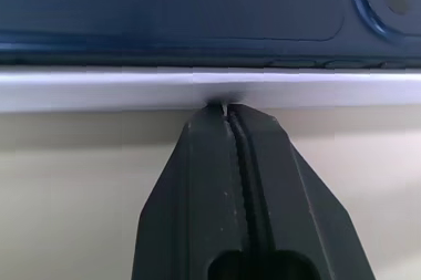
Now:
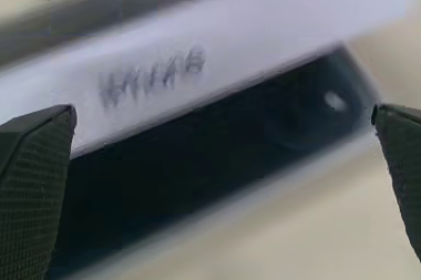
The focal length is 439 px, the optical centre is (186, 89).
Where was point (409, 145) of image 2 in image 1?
on the gripper
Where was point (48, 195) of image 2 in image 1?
on the gripper
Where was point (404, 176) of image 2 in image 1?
on the gripper
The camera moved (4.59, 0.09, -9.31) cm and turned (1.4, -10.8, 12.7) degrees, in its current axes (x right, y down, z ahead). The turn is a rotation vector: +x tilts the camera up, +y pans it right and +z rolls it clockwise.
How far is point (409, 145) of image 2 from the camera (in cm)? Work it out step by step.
Match in image 1: it moves with the camera, so can't triangulate
Estimated depth: about 8.6 cm
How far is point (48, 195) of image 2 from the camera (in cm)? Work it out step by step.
Match in image 1: it moves with the camera, so can't triangulate
Estimated depth: about 8.2 cm
